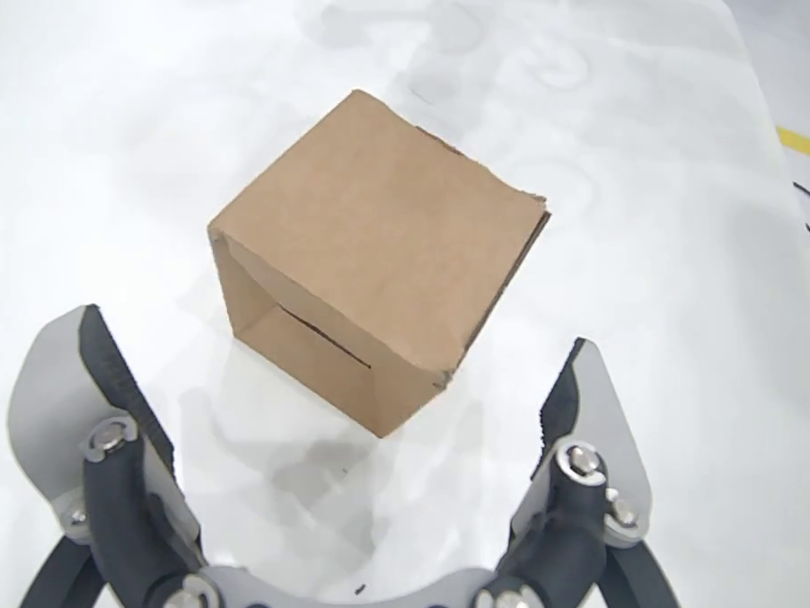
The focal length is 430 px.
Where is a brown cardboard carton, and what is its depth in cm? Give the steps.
Position in the image: (364, 261)
Endpoints: (247, 187), (479, 328)
Size in pixels = √((479 - 247)² + (328 - 187)²) = 271 px
Actual size ≈ 8.1 cm
Depth = focal length × actual size / size in pixels = 430 × 8.1 / 271 = 12.9 cm
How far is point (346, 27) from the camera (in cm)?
29.8
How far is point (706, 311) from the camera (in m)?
0.247
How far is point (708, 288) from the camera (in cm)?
25.4
